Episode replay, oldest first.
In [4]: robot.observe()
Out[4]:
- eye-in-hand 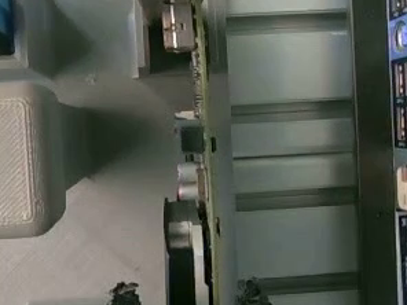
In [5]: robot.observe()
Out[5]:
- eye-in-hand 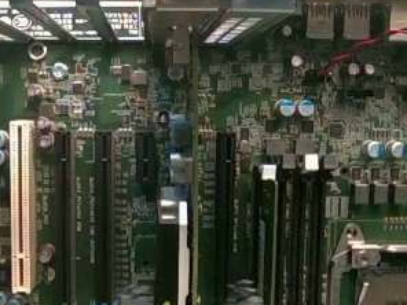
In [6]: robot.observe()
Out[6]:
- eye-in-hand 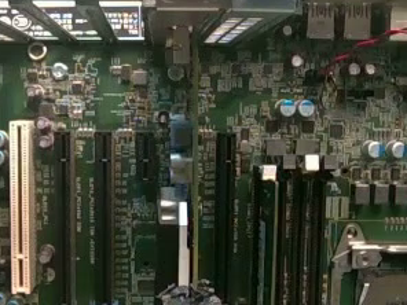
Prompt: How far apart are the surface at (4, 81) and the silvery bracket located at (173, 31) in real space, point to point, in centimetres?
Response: about 10.7 centimetres

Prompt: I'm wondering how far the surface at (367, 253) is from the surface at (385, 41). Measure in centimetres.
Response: about 10.7 centimetres

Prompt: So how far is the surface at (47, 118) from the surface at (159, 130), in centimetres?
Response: about 5.6 centimetres

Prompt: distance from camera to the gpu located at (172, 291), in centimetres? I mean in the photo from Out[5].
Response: about 21.1 centimetres

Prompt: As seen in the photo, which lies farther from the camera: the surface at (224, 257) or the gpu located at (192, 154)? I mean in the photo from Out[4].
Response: the surface at (224, 257)

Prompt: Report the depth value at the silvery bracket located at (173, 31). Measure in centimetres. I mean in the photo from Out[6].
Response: about 20.6 centimetres

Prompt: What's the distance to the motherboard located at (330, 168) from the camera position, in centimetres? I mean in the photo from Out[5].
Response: about 26.6 centimetres

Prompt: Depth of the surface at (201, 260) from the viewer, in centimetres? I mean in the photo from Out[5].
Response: about 28.3 centimetres

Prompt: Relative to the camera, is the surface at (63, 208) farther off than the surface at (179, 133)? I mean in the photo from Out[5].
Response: yes

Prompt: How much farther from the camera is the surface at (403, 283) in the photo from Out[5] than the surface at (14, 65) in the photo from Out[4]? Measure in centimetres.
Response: 10.1 centimetres

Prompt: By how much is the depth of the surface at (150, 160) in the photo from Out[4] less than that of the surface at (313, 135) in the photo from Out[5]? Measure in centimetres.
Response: 4.5 centimetres

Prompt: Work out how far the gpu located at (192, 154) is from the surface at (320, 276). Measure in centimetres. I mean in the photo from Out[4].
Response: about 11.5 centimetres

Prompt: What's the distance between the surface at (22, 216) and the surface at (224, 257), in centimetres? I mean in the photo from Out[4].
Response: about 15.7 centimetres

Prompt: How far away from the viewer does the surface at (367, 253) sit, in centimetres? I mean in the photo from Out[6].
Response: about 28.5 centimetres

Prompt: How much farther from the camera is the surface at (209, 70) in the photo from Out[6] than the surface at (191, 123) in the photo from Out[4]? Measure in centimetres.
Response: 10.9 centimetres

